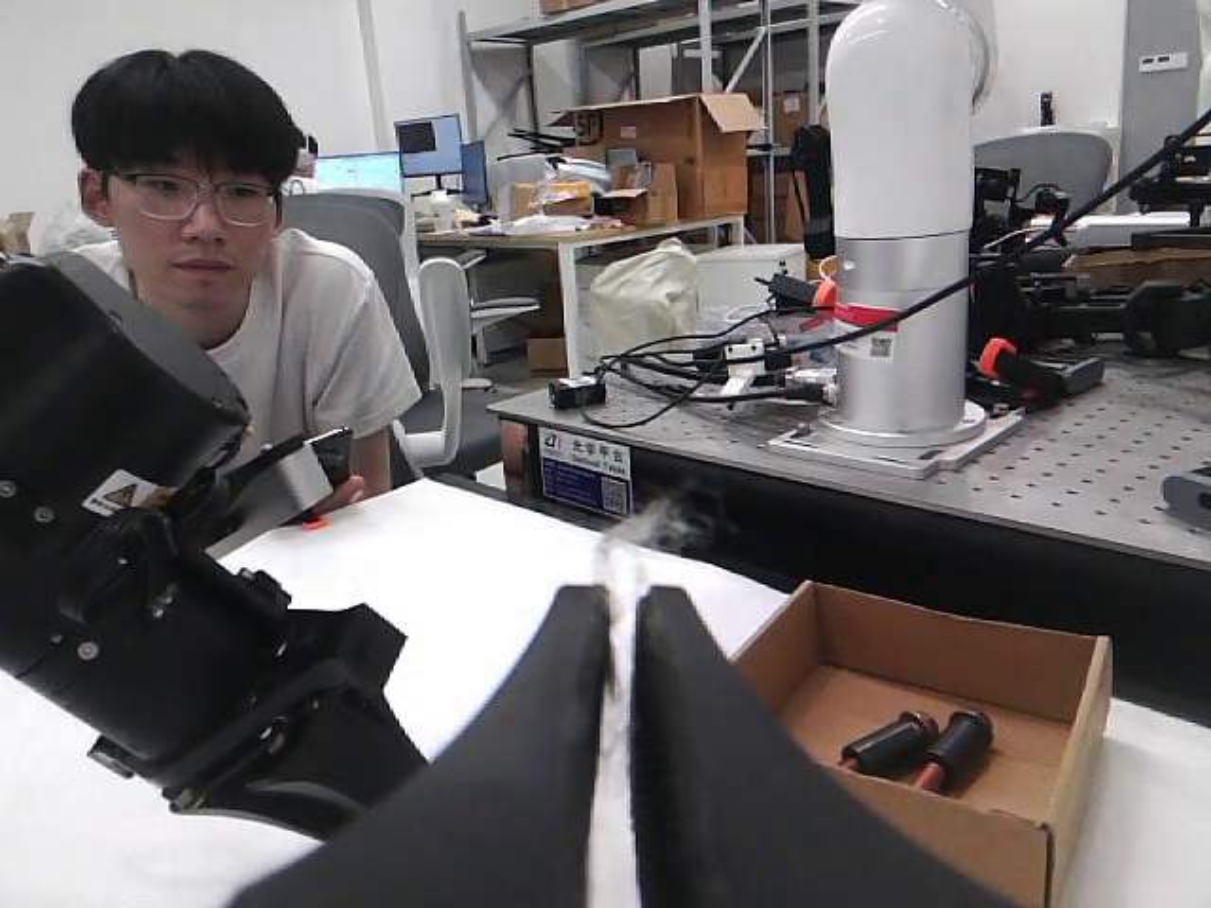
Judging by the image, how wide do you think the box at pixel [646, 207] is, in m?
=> Looks like 0.250 meters.
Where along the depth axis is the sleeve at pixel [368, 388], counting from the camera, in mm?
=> Maybe 1052 millimeters.
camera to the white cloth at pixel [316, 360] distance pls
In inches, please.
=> Roughly 40.1 inches.
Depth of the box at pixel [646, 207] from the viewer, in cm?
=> Depth: 308.7 centimeters.
